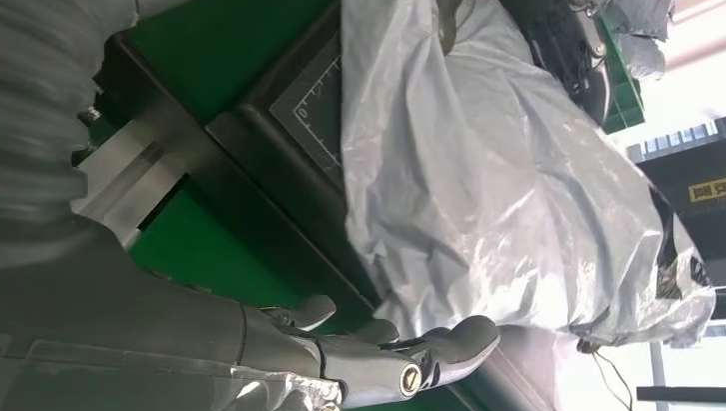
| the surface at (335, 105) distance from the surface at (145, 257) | 5.0 inches |
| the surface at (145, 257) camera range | 9.0 inches |
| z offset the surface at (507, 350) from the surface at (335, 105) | 2.7 inches |
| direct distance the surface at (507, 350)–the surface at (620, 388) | 15.1 inches |
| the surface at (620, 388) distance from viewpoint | 21.5 inches |
